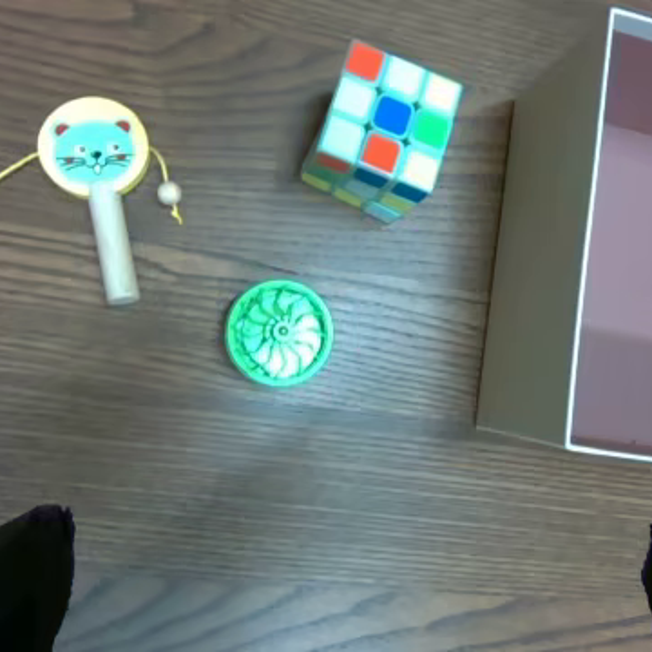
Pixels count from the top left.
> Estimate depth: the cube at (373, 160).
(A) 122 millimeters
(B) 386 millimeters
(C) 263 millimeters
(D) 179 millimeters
C
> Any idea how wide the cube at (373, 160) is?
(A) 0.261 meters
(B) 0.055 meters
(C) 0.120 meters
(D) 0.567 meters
B
